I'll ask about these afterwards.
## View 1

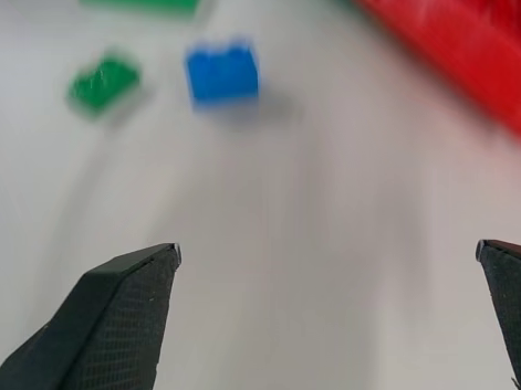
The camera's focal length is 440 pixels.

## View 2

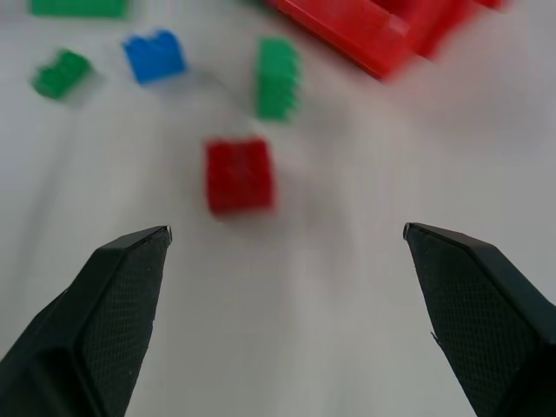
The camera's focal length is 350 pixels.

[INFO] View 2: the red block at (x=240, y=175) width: 34mm
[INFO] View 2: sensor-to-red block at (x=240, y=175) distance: 176mm
